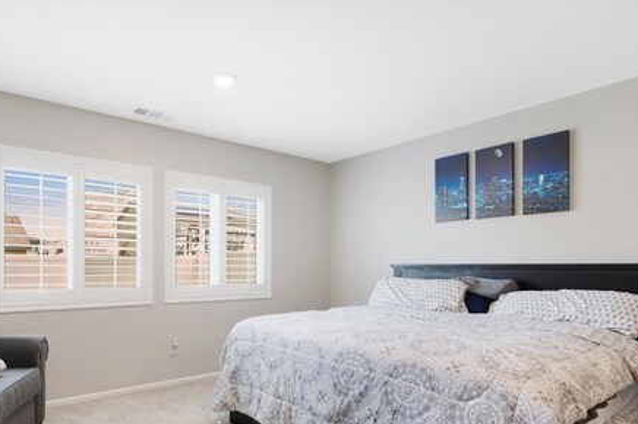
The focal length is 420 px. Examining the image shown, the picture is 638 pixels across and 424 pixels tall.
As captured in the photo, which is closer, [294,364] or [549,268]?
[294,364]

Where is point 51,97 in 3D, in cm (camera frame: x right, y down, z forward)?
(-216, -93, 322)

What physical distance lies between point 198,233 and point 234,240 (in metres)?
0.46

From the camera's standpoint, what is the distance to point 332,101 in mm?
3584

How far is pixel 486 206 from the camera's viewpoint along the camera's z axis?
405cm

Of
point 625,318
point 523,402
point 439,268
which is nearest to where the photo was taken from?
point 523,402

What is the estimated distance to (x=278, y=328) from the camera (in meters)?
2.71

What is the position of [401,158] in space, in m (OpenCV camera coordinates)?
(0.86, -0.56, 4.78)

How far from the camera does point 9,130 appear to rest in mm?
3070

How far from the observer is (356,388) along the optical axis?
6.79ft

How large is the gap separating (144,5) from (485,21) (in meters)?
1.83

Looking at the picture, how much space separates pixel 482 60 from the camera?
9.88 feet

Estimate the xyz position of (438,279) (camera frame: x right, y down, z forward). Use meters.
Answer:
(1.04, 0.63, 3.92)

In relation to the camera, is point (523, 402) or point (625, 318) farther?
point (625, 318)

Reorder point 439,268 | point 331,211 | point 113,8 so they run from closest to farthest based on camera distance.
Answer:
point 113,8
point 439,268
point 331,211

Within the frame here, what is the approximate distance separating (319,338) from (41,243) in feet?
7.94

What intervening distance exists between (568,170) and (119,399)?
411 cm

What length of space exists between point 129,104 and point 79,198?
90 cm

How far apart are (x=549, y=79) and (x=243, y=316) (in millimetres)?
3405

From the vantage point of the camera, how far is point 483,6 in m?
2.40

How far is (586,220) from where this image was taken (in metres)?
3.53

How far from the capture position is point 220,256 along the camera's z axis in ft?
14.3

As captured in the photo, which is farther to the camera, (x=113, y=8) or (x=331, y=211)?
(x=331, y=211)
